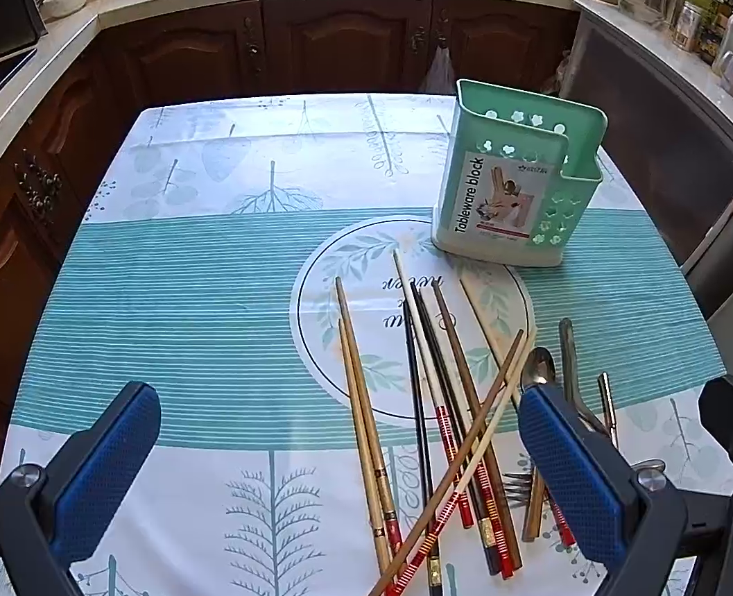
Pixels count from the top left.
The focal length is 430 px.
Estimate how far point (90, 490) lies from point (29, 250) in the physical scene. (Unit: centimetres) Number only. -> 68.4
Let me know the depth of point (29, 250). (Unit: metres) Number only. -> 0.535
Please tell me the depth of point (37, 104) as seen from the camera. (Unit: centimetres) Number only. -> 53.1
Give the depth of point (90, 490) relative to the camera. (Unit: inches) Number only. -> 2.7
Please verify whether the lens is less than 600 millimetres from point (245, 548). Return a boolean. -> true
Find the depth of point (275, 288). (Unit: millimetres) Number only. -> 375
